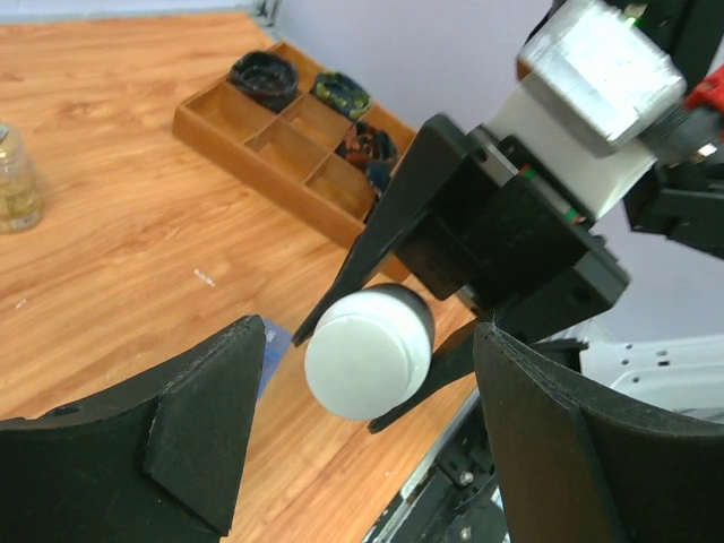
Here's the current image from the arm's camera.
In this image, the depth of the cap at (370, 350) is roughly 6.3 inches.
The estimated depth of the surface at (509, 289) from the camera is 8.1 inches.
The surface at (60, 338) is at a depth of 14.8 inches.
Looking at the surface at (455, 201) and the surface at (333, 171), the camera sits closer to the surface at (455, 201).
